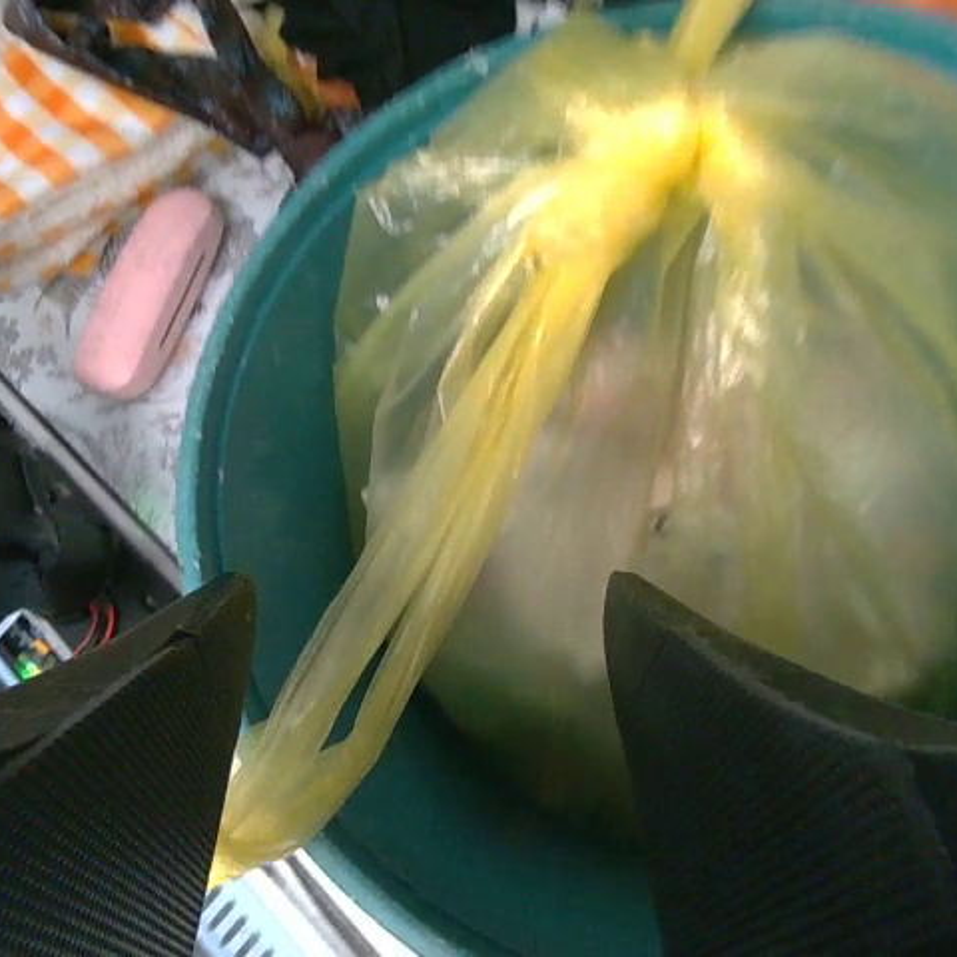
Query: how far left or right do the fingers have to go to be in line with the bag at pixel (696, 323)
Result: Maybe 6.4 cm right.
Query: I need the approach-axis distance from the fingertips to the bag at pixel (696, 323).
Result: Roughly 6.6 cm.
